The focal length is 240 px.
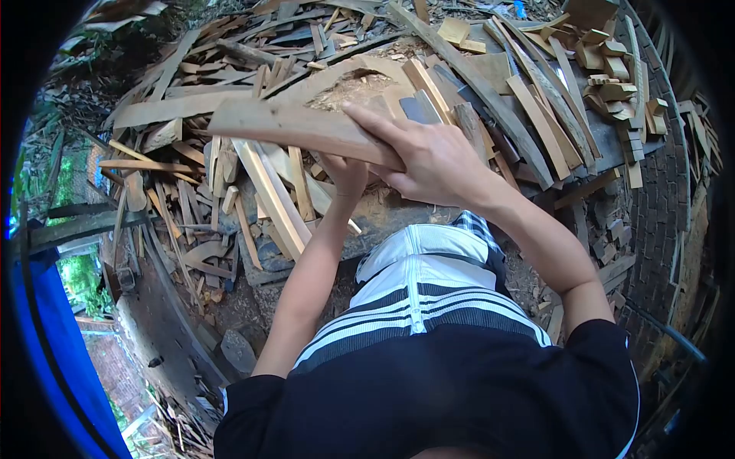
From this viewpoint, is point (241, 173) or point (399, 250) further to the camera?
point (241, 173)

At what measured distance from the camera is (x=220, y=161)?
2.230 ft

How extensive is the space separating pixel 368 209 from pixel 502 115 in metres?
0.480

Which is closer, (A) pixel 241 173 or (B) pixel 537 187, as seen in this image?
(B) pixel 537 187

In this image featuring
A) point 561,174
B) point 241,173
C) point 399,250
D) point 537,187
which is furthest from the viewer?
point 241,173

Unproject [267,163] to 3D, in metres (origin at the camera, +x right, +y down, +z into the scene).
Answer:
(-0.302, -0.198, 0.630)

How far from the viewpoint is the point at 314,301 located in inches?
12.45

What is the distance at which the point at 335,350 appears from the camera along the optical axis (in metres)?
0.177

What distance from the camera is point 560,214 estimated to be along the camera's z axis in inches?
43.56

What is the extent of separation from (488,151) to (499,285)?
1.294 ft

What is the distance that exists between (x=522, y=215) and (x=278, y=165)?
62.8 centimetres

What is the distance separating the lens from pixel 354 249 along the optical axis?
0.713m

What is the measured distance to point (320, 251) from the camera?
32.9 centimetres

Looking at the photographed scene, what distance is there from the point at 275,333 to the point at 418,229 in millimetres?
285

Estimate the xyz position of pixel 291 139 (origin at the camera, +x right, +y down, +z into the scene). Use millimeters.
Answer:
(-73, -85, 200)

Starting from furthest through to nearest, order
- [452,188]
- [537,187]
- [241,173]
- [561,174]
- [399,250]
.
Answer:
[241,173], [537,187], [561,174], [399,250], [452,188]

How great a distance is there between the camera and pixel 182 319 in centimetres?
144.8

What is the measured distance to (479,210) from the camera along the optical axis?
22.0cm

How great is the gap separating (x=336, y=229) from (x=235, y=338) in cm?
156.1

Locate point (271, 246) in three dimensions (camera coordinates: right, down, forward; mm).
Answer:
(-335, 56, 748)

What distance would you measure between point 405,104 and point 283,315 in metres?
0.585

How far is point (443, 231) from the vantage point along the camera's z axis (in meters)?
0.400
